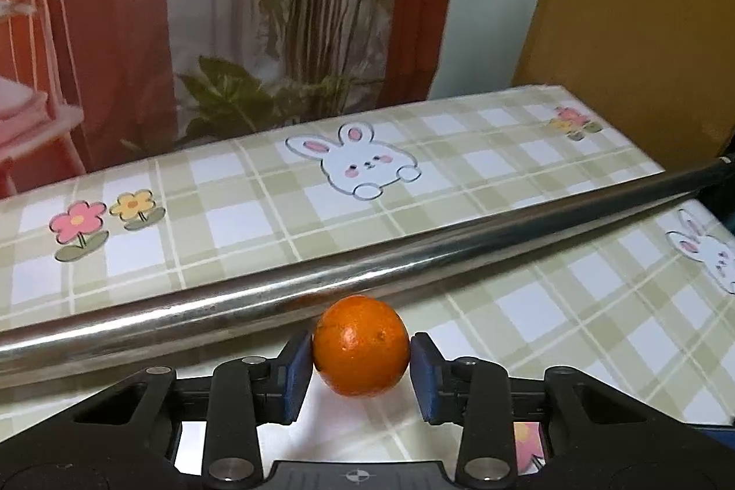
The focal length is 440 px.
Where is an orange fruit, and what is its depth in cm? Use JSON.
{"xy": [359, 339], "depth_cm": 12.9}
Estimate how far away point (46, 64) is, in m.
0.311
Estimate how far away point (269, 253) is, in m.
0.221
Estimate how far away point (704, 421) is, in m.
0.167
